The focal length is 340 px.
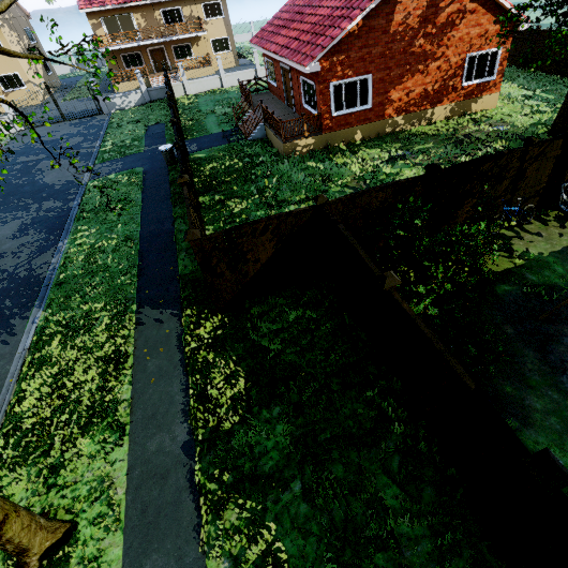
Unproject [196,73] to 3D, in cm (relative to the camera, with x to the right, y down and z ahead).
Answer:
(-893, -2181, 3465)

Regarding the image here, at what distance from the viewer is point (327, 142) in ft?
51.9

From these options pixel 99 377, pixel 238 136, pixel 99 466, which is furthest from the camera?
pixel 238 136

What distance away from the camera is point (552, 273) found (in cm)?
823

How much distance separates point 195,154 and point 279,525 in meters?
16.9

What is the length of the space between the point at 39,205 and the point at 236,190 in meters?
9.54

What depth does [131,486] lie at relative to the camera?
656 cm

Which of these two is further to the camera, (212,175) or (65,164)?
(65,164)

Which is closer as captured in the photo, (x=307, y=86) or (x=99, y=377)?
(x=99, y=377)

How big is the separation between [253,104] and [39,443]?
19768 millimetres

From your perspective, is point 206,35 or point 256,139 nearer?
point 256,139

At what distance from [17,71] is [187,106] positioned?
20.0 m

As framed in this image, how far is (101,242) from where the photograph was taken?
42.1 feet

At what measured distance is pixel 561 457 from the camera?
5.44m

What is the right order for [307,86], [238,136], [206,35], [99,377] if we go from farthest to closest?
[206,35]
[238,136]
[307,86]
[99,377]

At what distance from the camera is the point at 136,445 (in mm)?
7086

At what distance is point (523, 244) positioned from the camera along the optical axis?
361 inches

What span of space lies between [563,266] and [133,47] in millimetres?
40690

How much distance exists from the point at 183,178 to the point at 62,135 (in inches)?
832

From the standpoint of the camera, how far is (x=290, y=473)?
6.15 m

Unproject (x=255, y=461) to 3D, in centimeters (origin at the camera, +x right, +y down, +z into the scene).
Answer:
(-48, 315, 643)

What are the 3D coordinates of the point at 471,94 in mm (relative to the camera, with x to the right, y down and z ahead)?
(9560, -9672, 16276)

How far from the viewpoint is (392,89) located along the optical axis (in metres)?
15.0
